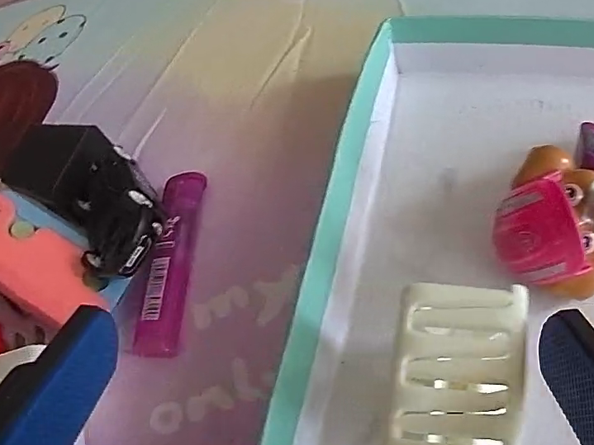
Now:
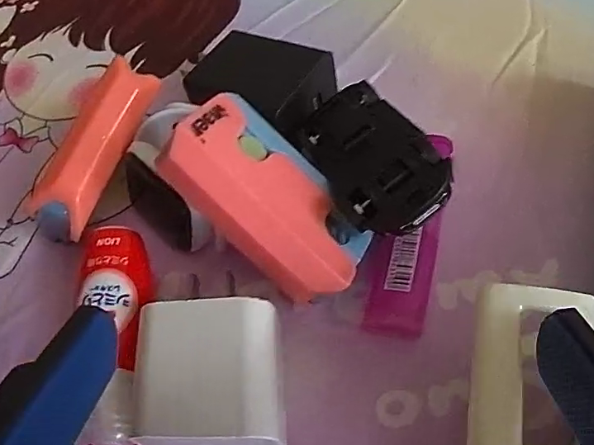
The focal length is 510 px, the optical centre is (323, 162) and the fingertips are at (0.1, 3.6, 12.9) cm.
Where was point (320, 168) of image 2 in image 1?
[83, 231]
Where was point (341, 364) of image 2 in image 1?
[126, 385]
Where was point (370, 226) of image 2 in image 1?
[108, 273]
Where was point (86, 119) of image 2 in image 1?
out of view
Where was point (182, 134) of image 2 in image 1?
out of view
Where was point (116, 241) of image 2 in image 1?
out of view
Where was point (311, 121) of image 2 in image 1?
[84, 190]
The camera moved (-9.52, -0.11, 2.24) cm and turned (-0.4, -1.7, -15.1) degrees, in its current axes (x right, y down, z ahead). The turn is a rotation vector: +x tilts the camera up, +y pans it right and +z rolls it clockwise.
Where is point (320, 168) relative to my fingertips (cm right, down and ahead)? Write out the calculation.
Same point in image 1: (83, 231)
Lens distortion: too large to triangulate
Depth ≈ 17.2 cm
Right of the camera = (x − centre x) × depth / focal length = (320 − 323) × 17.2 / 510 = -0.1 cm
Down from the camera = (y − centre y) × depth / focal length = (168 − 162) × 17.2 / 510 = 0.2 cm
Offset = (right, down, depth) − fingertips = (-0.1, 0.2, 17.2) − (0.1, 3.6, 12.9) = (-0.2, -3.4, 4.3) cm
Between the fingers? no
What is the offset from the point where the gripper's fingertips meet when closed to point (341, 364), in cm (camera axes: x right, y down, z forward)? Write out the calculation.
Same point in image 1: (126, 385)
Lens distortion: too large to triangulate
Depth ≈ 14.9 cm
Right of the camera ≈ 0.6 cm
Down from the camera ≈ 6.3 cm
Offset = (right, down, depth) − fingertips = (0.6, 6.3, 14.9) − (0.1, 3.6, 12.9) = (0.5, 2.7, 2.0) cm
Between the fingers? no
